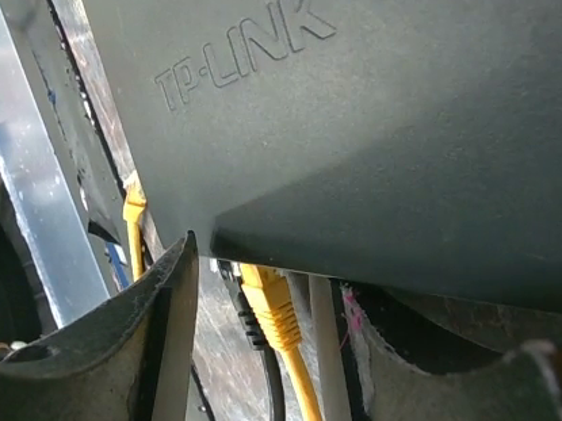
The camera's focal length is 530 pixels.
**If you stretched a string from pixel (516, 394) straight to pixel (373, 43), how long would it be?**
Approx. 5.4 centimetres.

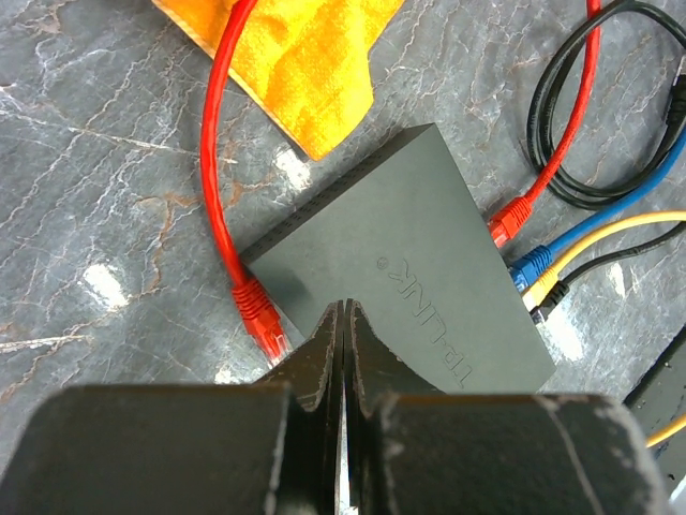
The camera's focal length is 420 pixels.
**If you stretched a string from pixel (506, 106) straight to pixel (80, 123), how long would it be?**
Approx. 19.8 centimetres.

